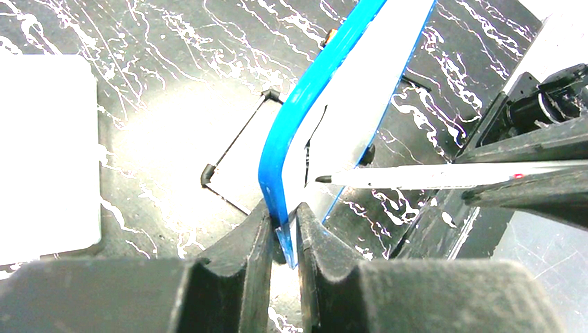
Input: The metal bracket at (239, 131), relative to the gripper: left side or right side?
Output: Left.
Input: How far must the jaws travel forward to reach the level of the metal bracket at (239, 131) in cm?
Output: 19.9 cm.
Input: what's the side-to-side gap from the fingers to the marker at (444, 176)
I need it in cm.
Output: 6.7 cm to the right.
